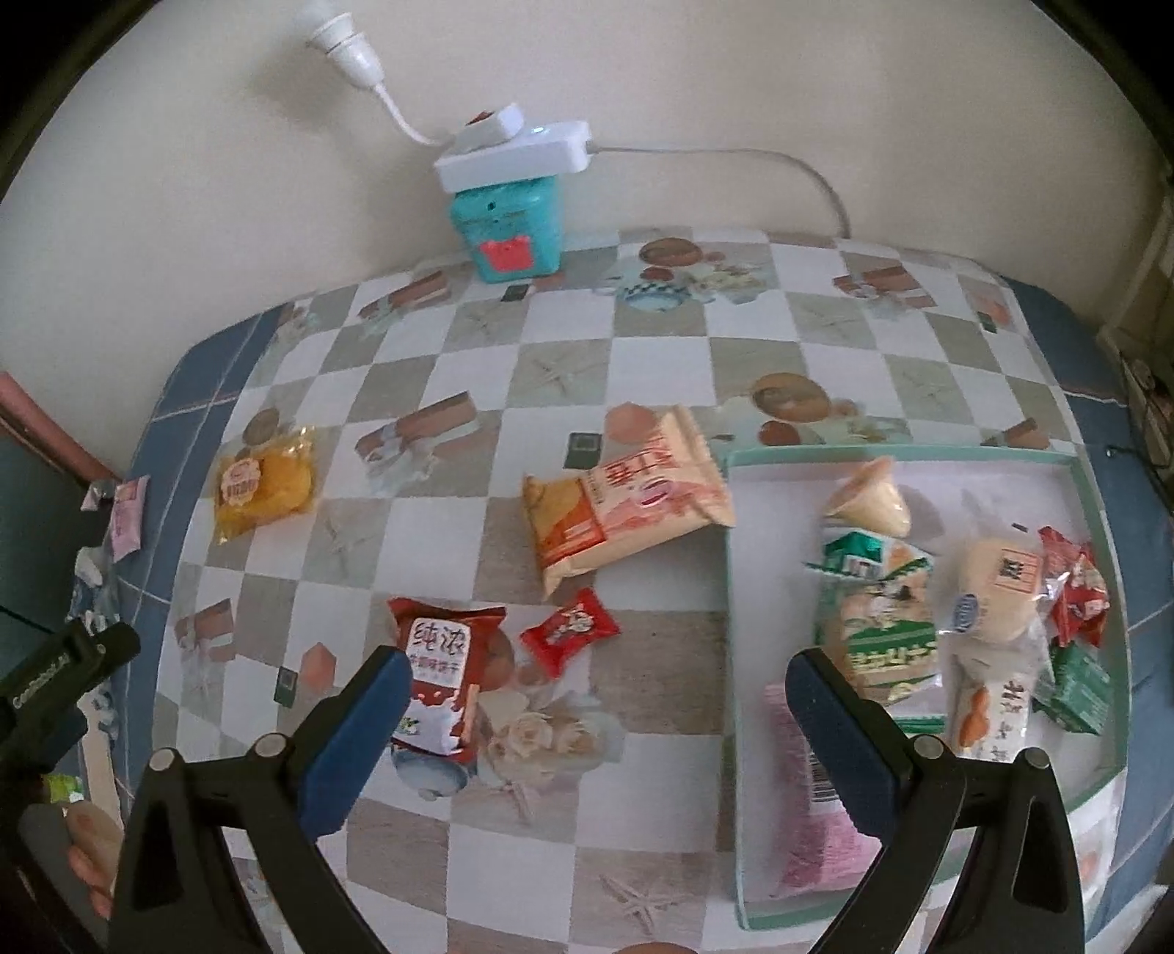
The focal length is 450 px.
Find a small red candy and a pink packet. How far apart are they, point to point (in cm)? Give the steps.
Small red candy: pixel (569, 632), depth ≈ 20.5 cm
Pink packet: pixel (815, 815), depth ≈ 13.8 cm
Offset in the image plane ≈ 12.2 cm
Depth offset = 20.5 - 13.8 = 6.7 cm
Total distance = √(offset in the image plane² + depth offset²) = √(12.2² + 6.7²) = 13.9 cm
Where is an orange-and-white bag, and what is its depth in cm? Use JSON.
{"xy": [624, 507], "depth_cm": 19.8}
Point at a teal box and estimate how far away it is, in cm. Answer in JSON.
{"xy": [511, 232], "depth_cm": 29.1}
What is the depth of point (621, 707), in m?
0.203
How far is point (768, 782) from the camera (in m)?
0.175
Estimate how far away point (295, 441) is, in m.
0.261
